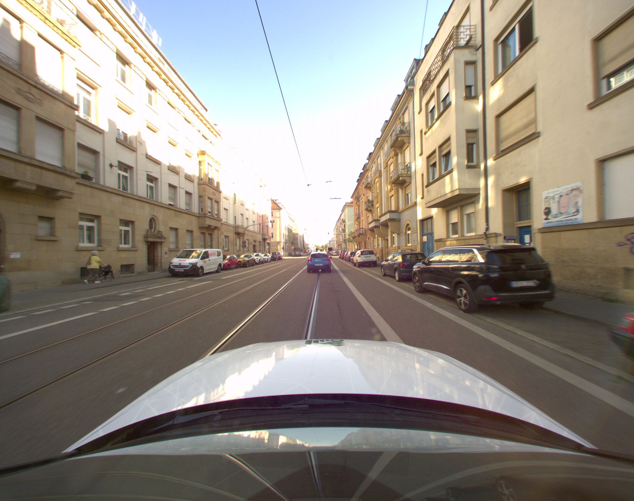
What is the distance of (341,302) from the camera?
7003 mm

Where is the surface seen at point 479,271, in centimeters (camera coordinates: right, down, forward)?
(360, 50, 539)

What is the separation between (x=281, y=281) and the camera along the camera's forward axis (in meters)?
12.1

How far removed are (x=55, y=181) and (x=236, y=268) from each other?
14.9 m

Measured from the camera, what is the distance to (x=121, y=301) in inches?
323

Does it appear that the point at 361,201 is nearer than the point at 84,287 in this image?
No

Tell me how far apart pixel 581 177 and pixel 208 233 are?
27.8m

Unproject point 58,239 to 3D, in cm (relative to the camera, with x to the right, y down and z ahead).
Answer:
(-1245, -46, 1124)

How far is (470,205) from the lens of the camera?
1214cm

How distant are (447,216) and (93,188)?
20.2m

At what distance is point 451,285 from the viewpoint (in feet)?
21.1

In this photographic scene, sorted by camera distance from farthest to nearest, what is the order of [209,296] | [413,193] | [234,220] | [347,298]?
[234,220]
[413,193]
[209,296]
[347,298]

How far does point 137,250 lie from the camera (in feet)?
52.5

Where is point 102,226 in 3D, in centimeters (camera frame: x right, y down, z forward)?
(-1255, -130, 1359)

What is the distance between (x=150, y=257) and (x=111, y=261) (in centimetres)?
376

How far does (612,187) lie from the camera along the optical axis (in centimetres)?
618

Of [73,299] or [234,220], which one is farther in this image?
[234,220]

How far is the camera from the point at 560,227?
7.31m

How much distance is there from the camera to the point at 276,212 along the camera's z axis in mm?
72100

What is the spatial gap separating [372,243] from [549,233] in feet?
92.6

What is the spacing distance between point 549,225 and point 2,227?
20273mm

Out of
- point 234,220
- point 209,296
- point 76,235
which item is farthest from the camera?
point 234,220
